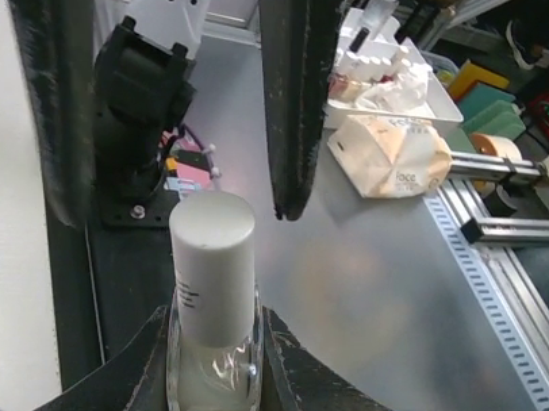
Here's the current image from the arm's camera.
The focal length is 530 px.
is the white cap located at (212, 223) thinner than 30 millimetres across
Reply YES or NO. YES
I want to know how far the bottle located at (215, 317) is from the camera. 10 centimetres
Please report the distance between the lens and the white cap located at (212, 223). 9 centimetres
